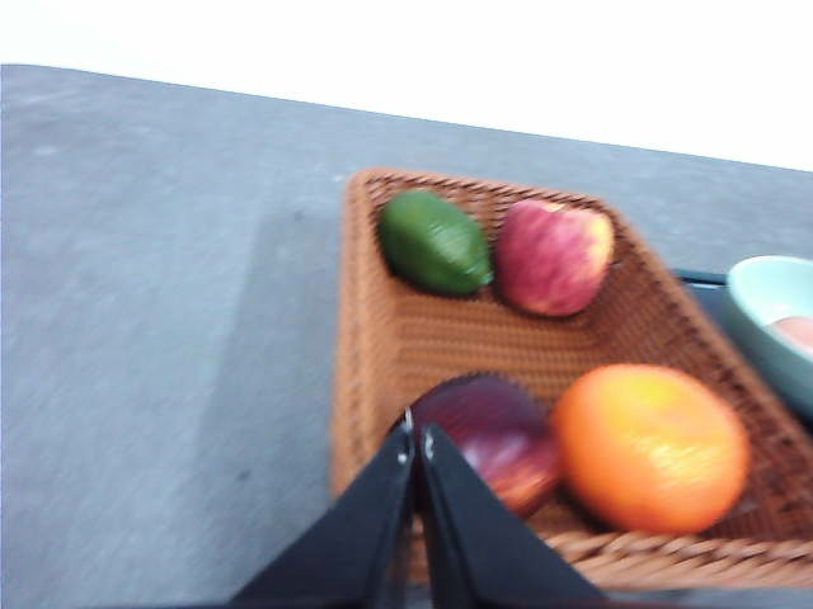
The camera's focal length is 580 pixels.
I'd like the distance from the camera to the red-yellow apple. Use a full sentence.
Measured from the camera, the red-yellow apple is 0.338 m away.

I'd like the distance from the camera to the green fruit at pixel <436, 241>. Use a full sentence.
Measured from the camera, the green fruit at pixel <436, 241> is 0.351 m away.

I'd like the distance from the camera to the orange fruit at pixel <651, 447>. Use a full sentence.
Measured from the camera, the orange fruit at pixel <651, 447> is 0.220 m away.

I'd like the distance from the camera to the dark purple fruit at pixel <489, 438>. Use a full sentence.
Measured from the camera, the dark purple fruit at pixel <489, 438> is 0.208 m away.

